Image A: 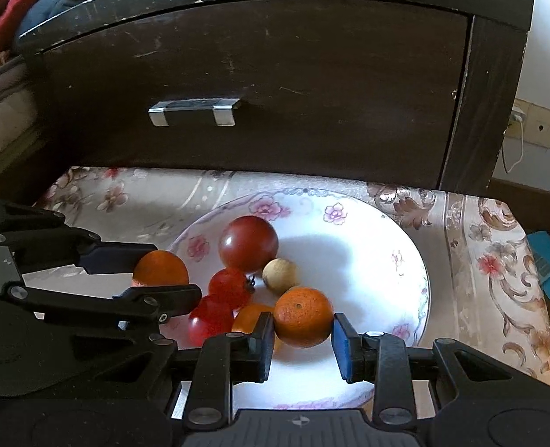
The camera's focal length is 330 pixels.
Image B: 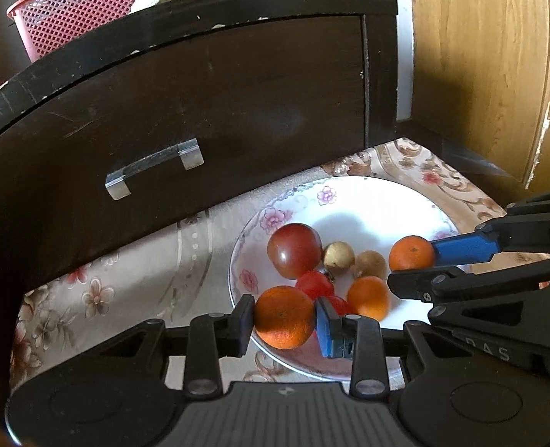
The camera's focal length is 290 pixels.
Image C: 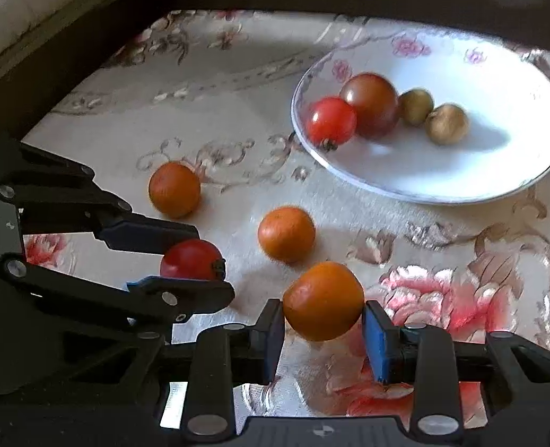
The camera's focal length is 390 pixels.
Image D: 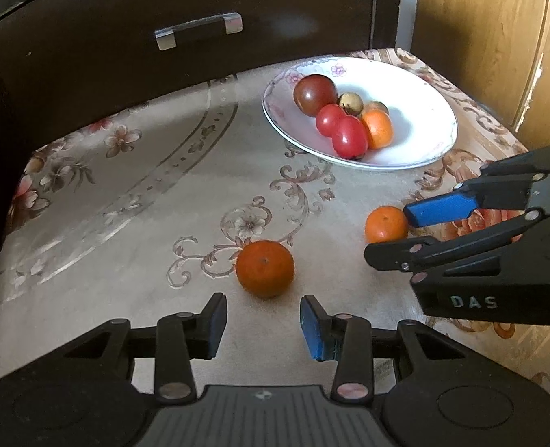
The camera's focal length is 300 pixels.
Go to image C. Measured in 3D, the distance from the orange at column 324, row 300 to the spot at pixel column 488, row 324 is 95 millimetres.
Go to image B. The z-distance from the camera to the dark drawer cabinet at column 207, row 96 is 222 millimetres.
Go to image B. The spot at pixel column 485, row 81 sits 487 millimetres from the camera.
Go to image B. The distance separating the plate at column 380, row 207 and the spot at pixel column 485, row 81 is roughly 579 millimetres.
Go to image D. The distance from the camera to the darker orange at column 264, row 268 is 171 millimetres.
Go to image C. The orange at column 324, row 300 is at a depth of 134 millimetres.
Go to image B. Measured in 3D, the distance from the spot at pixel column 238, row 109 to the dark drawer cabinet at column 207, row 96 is 32 millimetres.
